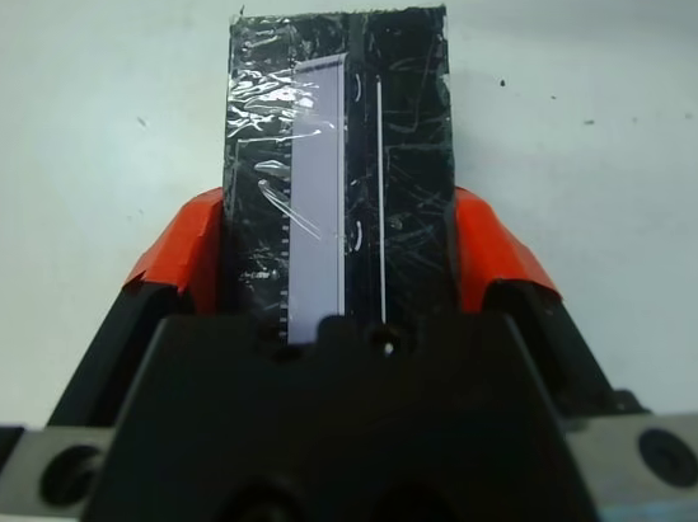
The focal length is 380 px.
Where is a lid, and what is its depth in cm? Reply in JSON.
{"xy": [338, 173], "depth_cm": 10.3}
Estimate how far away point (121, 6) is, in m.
0.160
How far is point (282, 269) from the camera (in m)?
0.099
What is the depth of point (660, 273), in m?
0.126
